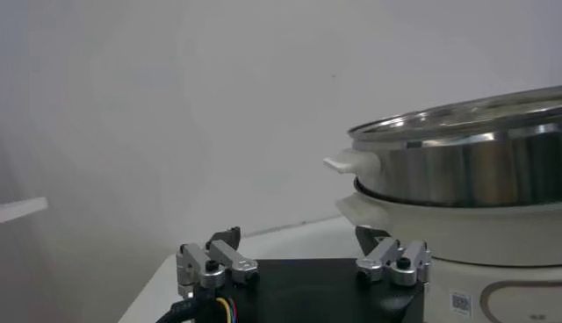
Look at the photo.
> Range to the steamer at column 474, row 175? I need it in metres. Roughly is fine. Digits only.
0.24
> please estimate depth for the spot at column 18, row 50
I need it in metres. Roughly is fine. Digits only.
0.61
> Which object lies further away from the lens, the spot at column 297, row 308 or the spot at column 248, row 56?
spot at column 248, row 56
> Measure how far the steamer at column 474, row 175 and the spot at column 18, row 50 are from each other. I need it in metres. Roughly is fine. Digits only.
0.84
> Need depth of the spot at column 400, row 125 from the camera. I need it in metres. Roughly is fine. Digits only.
0.47
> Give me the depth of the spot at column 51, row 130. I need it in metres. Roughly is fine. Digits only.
0.64
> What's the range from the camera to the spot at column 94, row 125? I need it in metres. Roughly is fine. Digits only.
0.64
